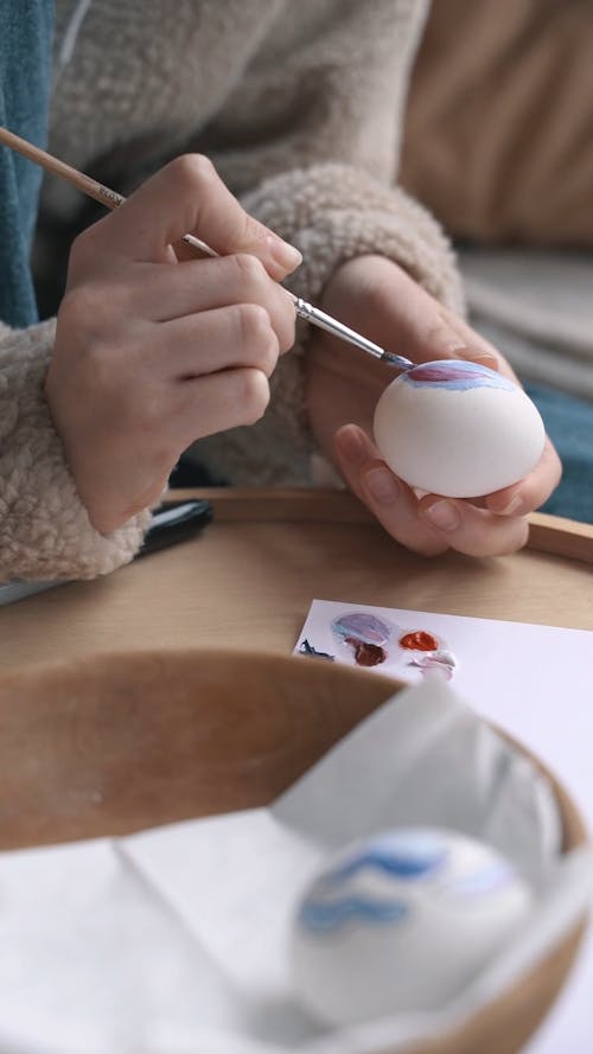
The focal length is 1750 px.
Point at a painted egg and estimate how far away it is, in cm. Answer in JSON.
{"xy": [402, 922], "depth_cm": 38.9}
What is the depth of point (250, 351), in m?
0.557
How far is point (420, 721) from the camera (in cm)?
44.7
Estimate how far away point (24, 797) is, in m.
0.469
